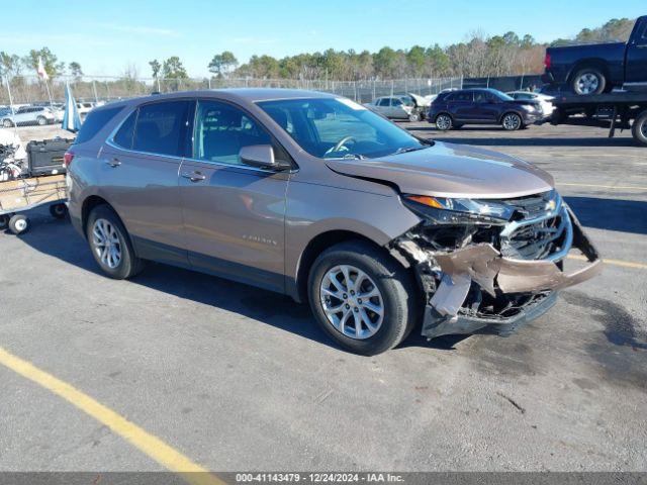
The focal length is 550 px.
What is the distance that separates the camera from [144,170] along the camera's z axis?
16.7ft

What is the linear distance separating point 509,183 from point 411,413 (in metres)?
1.63

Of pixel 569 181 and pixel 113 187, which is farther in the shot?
pixel 569 181

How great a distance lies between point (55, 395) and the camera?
3639 millimetres

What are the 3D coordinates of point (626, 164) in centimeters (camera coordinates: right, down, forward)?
(658, -170, 1204)

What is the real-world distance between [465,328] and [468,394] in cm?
41

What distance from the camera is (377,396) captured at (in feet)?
11.4

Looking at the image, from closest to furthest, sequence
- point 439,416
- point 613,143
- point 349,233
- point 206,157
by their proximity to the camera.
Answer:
point 439,416 → point 349,233 → point 206,157 → point 613,143

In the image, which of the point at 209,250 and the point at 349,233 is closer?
the point at 349,233

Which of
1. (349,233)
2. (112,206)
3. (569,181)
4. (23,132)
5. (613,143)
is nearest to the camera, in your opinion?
(349,233)

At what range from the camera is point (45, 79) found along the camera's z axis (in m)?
27.5

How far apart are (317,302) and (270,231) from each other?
0.65m

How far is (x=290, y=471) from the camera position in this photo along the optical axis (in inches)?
112

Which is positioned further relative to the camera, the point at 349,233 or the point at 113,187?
the point at 113,187

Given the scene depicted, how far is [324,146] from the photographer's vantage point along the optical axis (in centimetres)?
431

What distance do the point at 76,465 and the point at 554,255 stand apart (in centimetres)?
323

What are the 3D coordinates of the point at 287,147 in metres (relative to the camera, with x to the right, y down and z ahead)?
(-0.27, -0.72, 4.16)

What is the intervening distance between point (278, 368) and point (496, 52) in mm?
75326

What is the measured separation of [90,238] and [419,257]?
3937 millimetres

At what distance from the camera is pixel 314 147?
13.9ft

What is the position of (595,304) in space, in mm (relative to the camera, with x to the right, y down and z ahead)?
(2316, 529, 4711)

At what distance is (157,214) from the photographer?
504 cm

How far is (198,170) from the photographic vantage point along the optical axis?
4.63m
